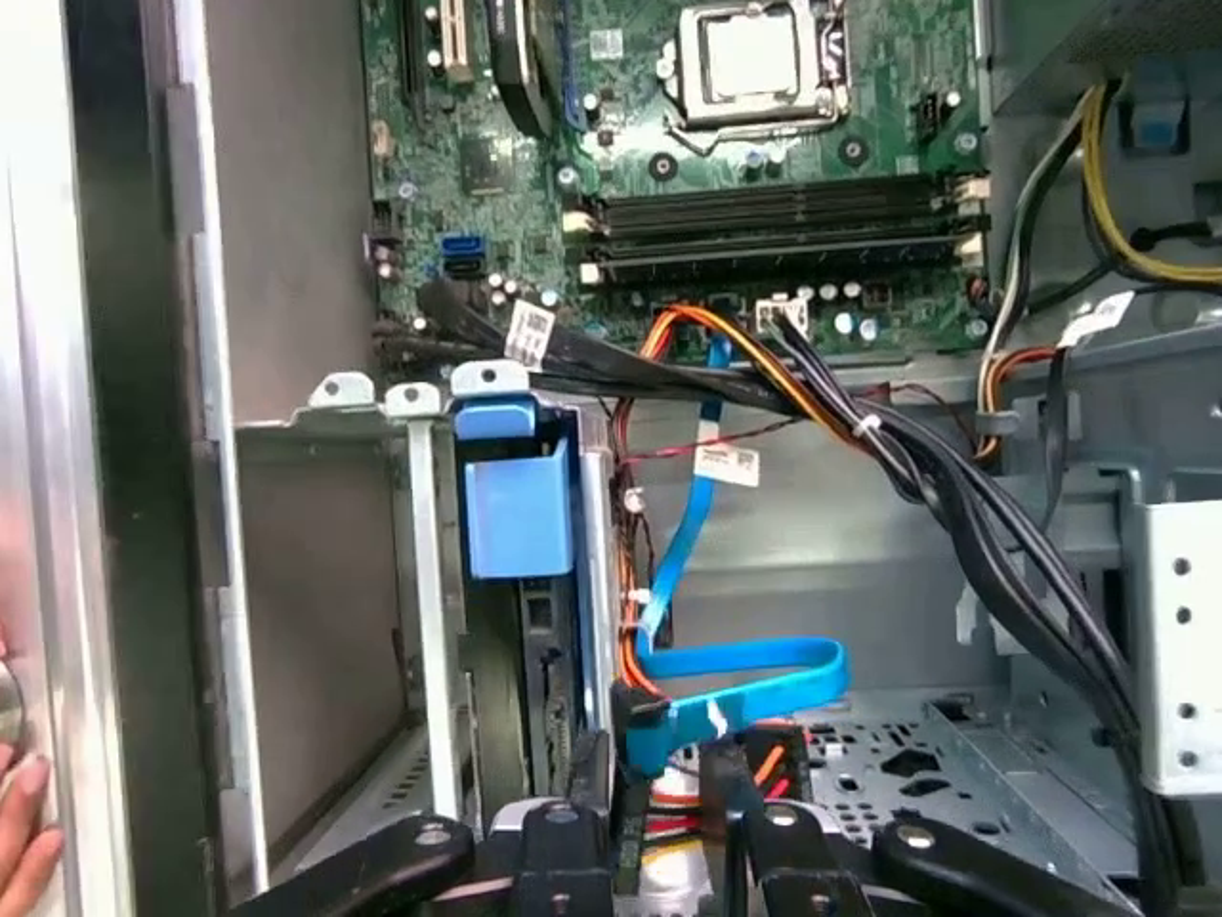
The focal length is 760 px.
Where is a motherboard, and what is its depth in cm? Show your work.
Pixel: (608, 161)
Endpoints: (373, 180), (986, 180)
Span in pixels = 986 - 373 = 613 px
Actual span: about 23.8 cm
Depth = focal length * actual span / span in pixels = 760 * 23.8 / 613 = 29.5 cm
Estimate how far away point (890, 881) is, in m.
0.105
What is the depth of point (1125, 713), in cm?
18.3
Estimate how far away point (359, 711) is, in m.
0.270
